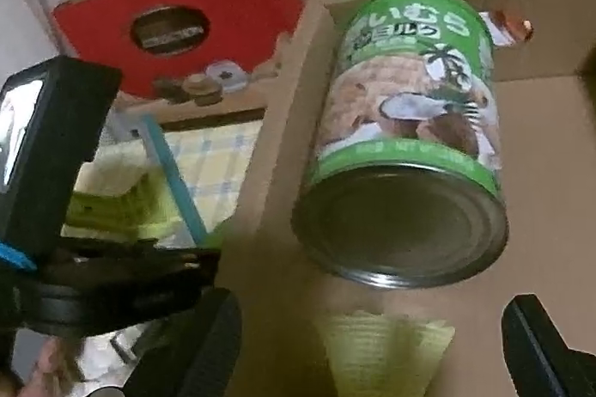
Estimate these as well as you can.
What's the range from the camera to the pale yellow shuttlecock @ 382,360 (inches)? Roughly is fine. 8 in
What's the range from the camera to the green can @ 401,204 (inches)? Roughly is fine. 9 in
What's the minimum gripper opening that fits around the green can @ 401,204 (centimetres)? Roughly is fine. 9 cm
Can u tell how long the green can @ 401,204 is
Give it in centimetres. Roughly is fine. 17 cm
